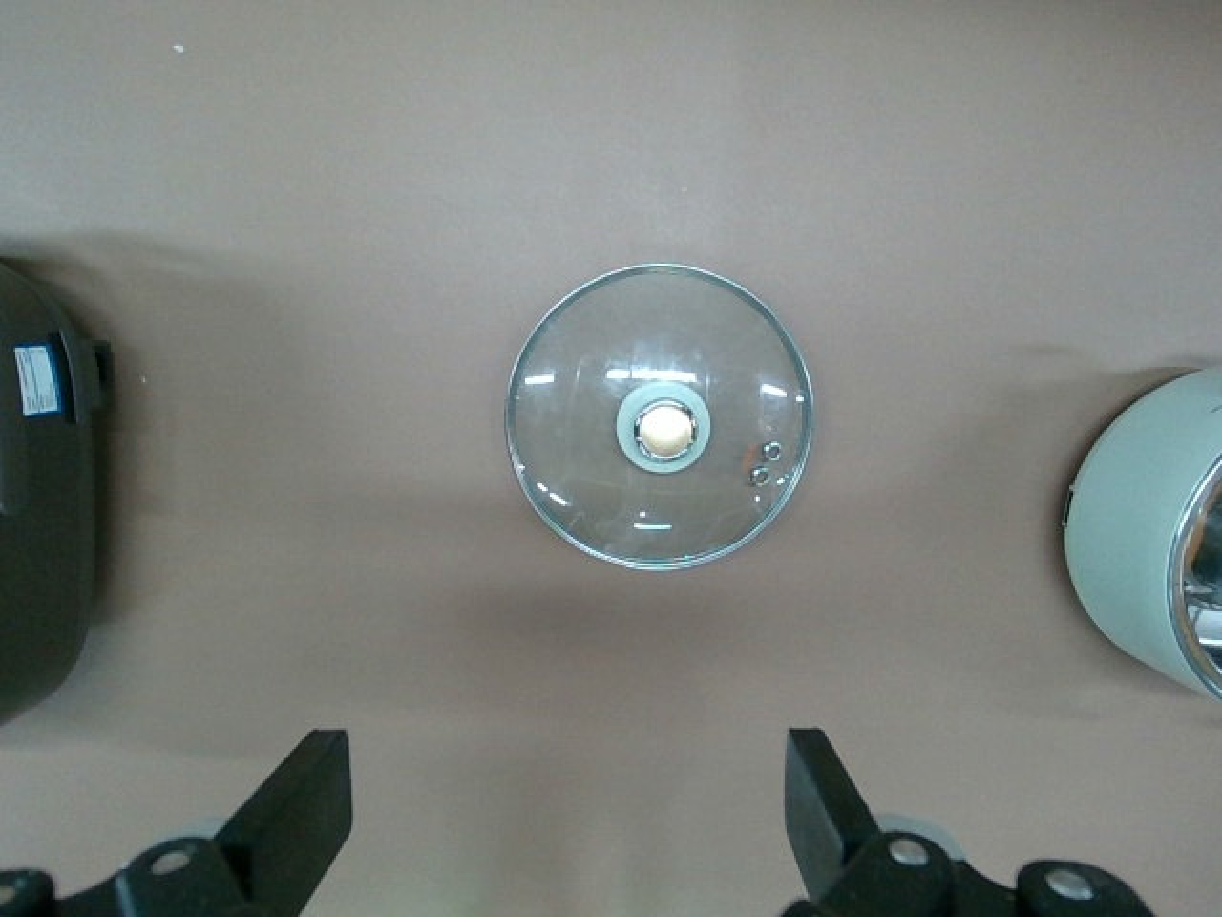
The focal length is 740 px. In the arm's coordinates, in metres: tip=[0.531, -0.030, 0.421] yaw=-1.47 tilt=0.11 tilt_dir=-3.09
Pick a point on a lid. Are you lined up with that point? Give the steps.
Lid: at (659, 411)
Where the gripper would land: (606, 438)
Error right in the image: about 0.041 m
Error up in the image: about 0.024 m
Image right, in the arm's axes = (cos(yaw), sin(yaw)) = (cos(-1.47), sin(-1.47)) = (0.101, -0.995)
Image up, in the arm's axes = (-sin(yaw), cos(yaw)) = (0.995, 0.101)
Move = error right * image right + error up * image up = 0.041 * (0.101, -0.995) + 0.024 * (0.995, 0.101) = (0.028, -0.038) m
Target = tip + move = (0.531, -0.030) + (0.028, -0.038) = (0.559, -0.068) m
Distance to move = sqrt(0.028^2 + (-0.038)^2) = 0.047 m
Lined up (within 0.02 m)? 0.047 >= 0.02, so no
